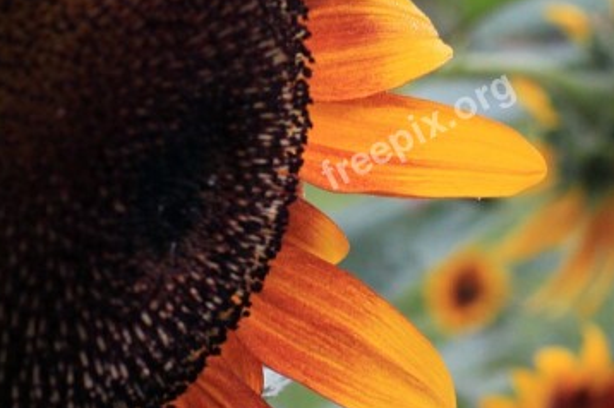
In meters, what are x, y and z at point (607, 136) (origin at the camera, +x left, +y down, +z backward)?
(-0.12, -0.03, -0.56)

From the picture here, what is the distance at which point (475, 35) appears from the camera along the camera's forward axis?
1.48ft

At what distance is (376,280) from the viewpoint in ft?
1.28

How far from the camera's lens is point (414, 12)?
0.82 ft

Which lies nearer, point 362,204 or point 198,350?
point 198,350

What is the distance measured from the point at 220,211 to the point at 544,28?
361mm

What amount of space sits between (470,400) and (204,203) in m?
0.41

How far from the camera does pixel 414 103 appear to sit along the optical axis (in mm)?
256

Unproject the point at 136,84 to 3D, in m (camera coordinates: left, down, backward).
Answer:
(0.03, -0.02, -0.23)

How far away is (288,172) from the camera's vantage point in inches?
9.9

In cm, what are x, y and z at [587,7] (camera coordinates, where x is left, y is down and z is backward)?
(-10, -7, -50)

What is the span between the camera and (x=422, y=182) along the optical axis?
248mm

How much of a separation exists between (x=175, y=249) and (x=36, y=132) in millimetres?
39

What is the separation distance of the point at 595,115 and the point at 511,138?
317 mm

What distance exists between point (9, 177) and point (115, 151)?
0.06ft

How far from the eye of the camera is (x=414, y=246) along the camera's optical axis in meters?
0.42

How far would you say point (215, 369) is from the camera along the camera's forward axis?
0.83 feet

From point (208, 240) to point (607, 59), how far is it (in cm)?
36

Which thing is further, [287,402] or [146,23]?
[287,402]

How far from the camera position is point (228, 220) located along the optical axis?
0.26m

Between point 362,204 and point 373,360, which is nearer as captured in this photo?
point 373,360
